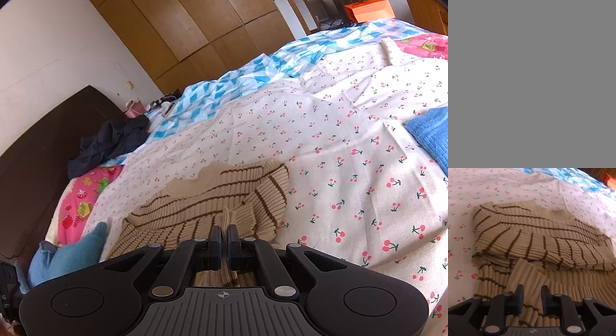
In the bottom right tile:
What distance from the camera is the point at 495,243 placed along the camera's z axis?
22.0cm

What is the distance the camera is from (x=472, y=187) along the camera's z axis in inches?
14.55

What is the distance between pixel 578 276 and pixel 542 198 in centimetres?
31.1

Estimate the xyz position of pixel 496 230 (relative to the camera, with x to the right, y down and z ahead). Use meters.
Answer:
(-0.066, -0.041, 0.251)

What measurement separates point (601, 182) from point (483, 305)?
1.56m

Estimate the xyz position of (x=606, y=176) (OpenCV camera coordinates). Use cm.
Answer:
(77.9, -79.8, 115.7)

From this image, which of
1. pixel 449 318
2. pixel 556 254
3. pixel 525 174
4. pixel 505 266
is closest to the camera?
pixel 449 318

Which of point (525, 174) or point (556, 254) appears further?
point (525, 174)

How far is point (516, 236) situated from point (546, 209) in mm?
178

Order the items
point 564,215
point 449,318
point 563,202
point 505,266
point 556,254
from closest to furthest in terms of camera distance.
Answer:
point 449,318 < point 505,266 < point 556,254 < point 564,215 < point 563,202

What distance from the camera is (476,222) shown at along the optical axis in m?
0.26

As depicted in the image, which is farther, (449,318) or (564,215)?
(564,215)

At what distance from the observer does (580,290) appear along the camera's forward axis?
9.45 inches

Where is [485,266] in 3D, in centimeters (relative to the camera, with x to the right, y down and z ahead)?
(-7.4, 2.3, 21.0)

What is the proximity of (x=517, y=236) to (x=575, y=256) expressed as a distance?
0.399 ft

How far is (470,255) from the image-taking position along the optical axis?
9.03 inches

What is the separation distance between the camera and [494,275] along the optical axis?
0.21 metres

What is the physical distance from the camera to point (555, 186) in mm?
533

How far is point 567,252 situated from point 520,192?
28.5 cm

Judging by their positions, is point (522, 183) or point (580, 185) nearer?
point (522, 183)

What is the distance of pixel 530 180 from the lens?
1.802 ft

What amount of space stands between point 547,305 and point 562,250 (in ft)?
0.59

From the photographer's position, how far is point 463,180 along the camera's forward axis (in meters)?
0.39
